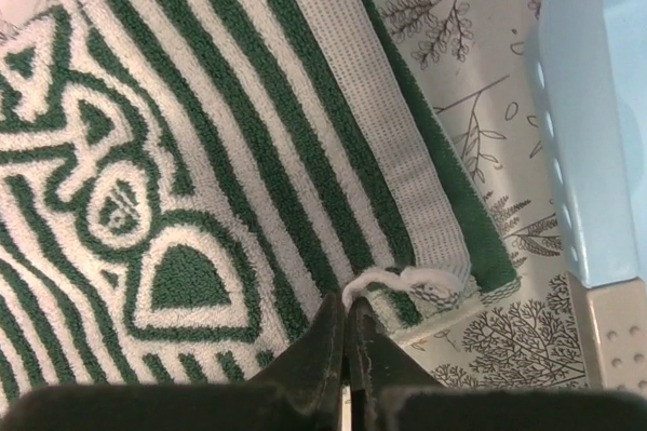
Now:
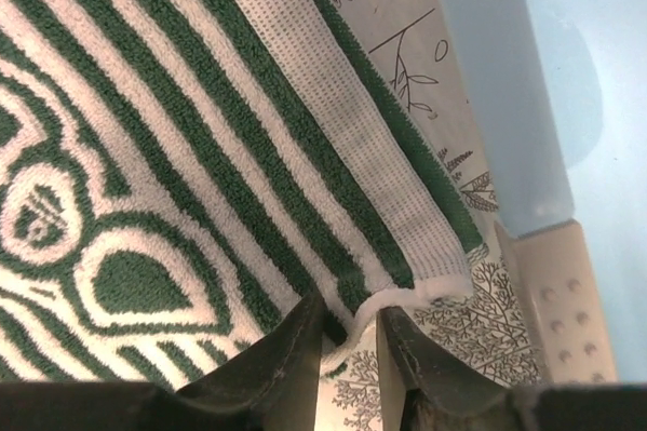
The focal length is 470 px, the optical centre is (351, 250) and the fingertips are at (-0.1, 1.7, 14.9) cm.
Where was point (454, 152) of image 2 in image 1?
[514, 200]
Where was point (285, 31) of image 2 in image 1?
[360, 79]
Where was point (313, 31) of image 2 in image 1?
[383, 82]
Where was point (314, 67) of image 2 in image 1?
[379, 111]
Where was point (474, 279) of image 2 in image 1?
[521, 313]
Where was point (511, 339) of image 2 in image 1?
[550, 373]
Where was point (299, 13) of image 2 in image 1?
[374, 66]
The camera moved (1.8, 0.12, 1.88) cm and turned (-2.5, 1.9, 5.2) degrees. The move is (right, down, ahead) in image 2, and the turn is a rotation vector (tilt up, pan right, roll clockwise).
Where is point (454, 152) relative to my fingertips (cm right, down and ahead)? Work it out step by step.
In image 1: (514, 200)
Lens distortion: small
Corrected for the turn = (514, 200) rotated by (2.5, -1.9, -5.2) degrees = (492, 166)
Shift in x = 492 - 454 = 38 px
Pixels from centre = 492 - 351 = 141 px
Depth = (focal length × move right - pixels from centre × move ahead) / shift = (470 × 1.8 - 141 × 1.88) / 38 = (846 - 265.08) / 38 = 580.92 / 38 = 15.3 cm
Right of the camera = (x - centre x) × depth / focal length = (454 - 351) × 15.3 / 470 = 3.4 cm
Down from the camera = (y - centre y) × depth / focal length = (152 - 250) × 15.3 / 470 = -3.2 cm
Offset = (right, down, depth) - fingertips = (3.4, -3.2, 15.3) - (-0.1, 1.7, 14.9) = (3.5, -4.9, 0.4) cm
Is that point where the fingertips would close? no
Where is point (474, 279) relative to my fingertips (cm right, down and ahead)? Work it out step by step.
In image 1: (521, 313)
Lens distortion: small
Corrected for the turn = (521, 313) rotated by (2.5, -1.9, -5.2) degrees = (507, 277)
Shift in x = 507 - 474 = 33 px
Pixels from centre = 507 - 351 = 156 px
Depth = (focal length × move right - pixels from centre × move ahead) / shift = (470 × 1.8 - 156 × 1.88) / 33 = (846 - 293.28) / 33 = 552.72 / 33 = 16.7 cm
Right of the camera = (x - centre x) × depth / focal length = (474 - 351) × 16.7 / 470 = 4.4 cm
Down from the camera = (y - centre y) × depth / focal length = (279 - 250) × 16.7 / 470 = 1.0 cm
Offset = (right, down, depth) - fingertips = (4.4, 1.0, 16.7) - (-0.1, 1.7, 14.9) = (4.5, -0.7, 1.8) cm
Is that point where the fingertips would close? no
